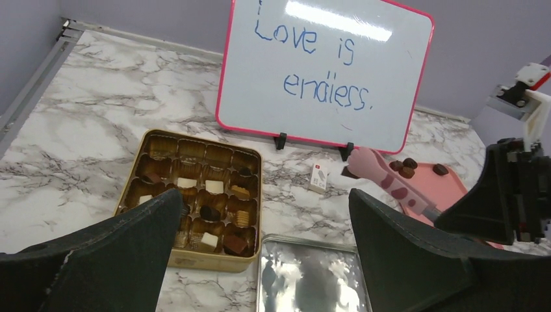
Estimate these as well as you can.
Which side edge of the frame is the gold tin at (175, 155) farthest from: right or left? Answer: right
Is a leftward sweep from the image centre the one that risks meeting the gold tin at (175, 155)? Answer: yes
